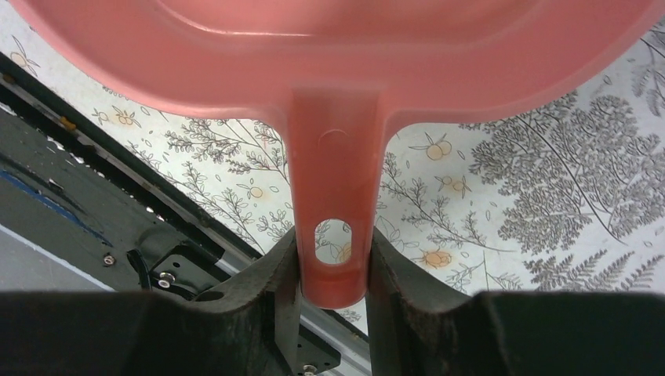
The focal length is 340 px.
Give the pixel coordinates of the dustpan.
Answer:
(336, 48)

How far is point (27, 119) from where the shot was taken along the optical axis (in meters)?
0.225

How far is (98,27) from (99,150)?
0.200 meters

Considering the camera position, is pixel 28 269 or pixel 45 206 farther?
pixel 28 269

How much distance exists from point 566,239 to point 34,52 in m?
0.360

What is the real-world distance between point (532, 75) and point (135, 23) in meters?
0.096

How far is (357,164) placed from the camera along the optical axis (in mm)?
89

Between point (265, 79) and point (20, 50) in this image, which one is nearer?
point (265, 79)

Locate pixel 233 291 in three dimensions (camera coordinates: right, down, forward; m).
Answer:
(-0.023, 0.023, 0.077)

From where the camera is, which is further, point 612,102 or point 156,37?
point 612,102

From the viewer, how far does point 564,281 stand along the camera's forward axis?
259mm

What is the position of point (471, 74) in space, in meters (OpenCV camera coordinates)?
(0.033, -0.029, 0.083)

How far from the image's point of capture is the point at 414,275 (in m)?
0.089

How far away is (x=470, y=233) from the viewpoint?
24.1 centimetres

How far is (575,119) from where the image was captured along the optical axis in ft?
0.614

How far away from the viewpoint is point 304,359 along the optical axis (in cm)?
34.1

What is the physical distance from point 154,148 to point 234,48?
16.8cm

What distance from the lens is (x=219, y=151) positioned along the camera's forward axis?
22.4 centimetres
